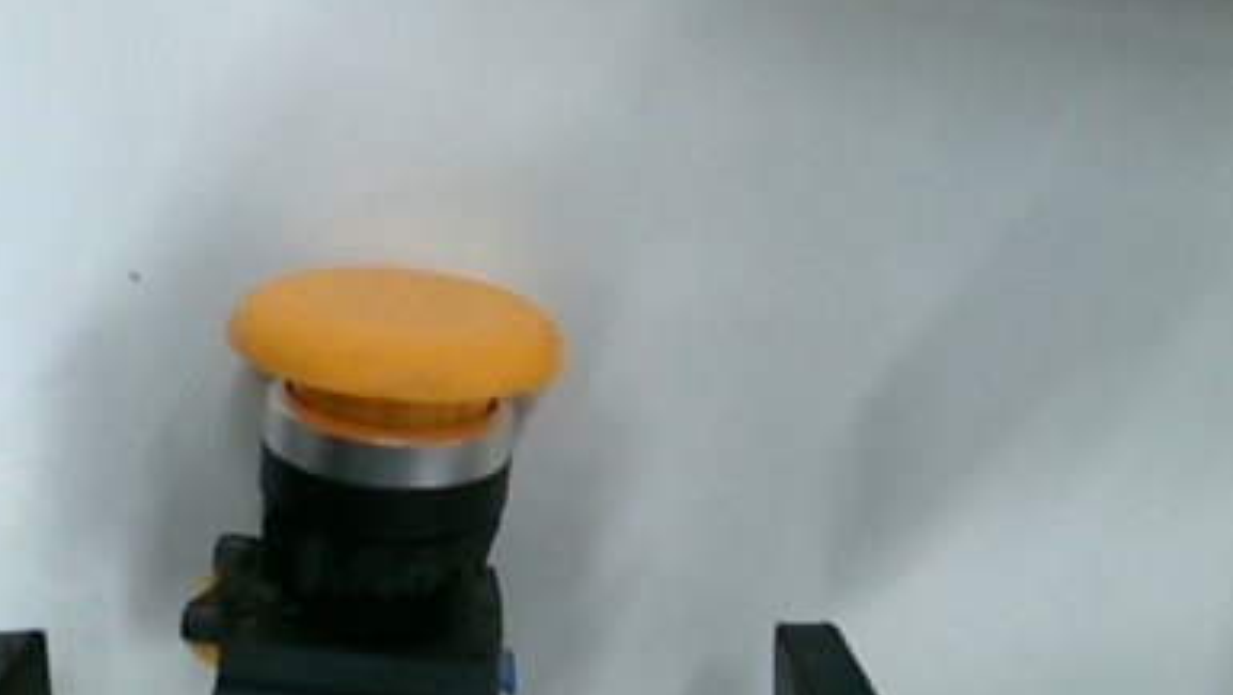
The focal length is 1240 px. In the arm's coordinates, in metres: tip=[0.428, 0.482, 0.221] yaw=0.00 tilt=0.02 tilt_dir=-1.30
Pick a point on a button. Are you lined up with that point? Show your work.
Button: pixel (385, 530)
Spot straight below the gripper: (412, 648)
Gap right in the picture ≈ -0.002 m
Gap up in the picture ≈ 0.022 m
Picture right, in the arm's axes = (cos(yaw), sin(yaw)) = (cos(0.00), sin(0.00)) = (1.000, 0.000)
Picture up, in the arm's axes = (-sin(yaw), cos(yaw)) = (0.000, 1.000)
Move = gap right × picture right + gap up × picture up = -0.002 × (1.000, 0.000) + 0.022 × (0.000, 1.000) = (-0.002, 0.022) m
Goal = tip + move = (0.428, 0.482) + (-0.002, 0.022) = (0.426, 0.504) m
Length of the move = √((-0.002)² + 0.022²) = 0.022 m
Lined up (within 0.02 m)? 0.022 ≥ 0.02, so no
